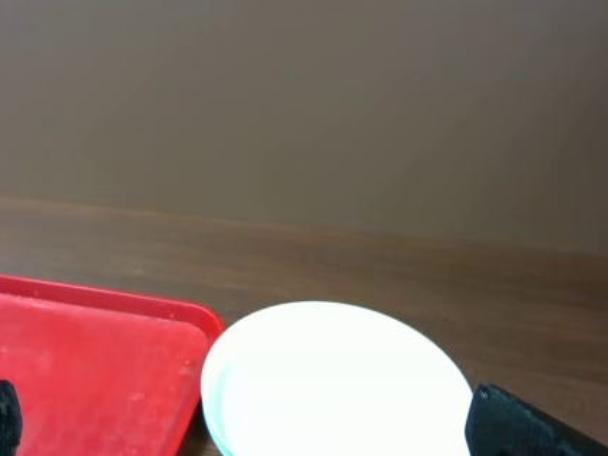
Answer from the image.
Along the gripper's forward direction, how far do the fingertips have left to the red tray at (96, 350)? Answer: approximately 240 mm
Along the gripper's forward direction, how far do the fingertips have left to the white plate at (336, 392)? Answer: approximately 196 mm
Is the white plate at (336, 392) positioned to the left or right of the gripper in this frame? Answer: right
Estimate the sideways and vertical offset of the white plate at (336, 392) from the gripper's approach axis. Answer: right 68 mm, down 182 mm
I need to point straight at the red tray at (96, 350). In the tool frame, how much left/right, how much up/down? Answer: left 125 mm, down 179 mm
